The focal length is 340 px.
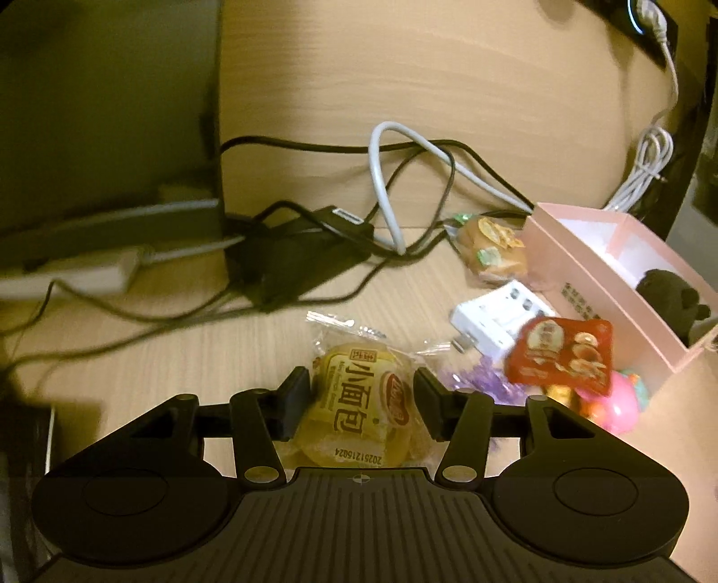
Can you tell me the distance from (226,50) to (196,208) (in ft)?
0.54

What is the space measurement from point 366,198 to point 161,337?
0.21m

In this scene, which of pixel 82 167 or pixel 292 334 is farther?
pixel 292 334

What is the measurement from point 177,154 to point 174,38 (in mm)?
51

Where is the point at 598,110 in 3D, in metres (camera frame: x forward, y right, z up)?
(0.289, 0.288, 0.228)

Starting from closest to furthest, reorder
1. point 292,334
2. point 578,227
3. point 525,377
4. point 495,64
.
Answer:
point 525,377, point 292,334, point 495,64, point 578,227

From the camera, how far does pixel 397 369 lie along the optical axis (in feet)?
0.47

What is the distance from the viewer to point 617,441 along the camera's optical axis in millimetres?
60

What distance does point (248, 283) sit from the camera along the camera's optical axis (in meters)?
0.22

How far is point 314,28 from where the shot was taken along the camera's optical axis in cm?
19.7

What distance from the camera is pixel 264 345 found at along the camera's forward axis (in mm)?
210

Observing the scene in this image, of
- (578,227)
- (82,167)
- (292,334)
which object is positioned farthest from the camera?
(578,227)

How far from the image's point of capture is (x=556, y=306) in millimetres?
273

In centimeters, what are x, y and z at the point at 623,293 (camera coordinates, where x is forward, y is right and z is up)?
(19.9, 19.7, 0.4)

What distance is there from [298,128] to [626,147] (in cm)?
43.7

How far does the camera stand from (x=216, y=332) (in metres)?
0.21

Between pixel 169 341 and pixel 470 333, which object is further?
pixel 470 333

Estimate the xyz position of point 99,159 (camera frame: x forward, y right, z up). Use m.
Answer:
(0.103, -0.110, 0.059)

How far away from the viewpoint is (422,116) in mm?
267

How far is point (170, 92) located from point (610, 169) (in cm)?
49.6

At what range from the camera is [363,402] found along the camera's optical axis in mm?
130

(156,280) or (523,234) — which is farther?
(523,234)

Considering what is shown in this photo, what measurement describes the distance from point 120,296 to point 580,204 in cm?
52.3
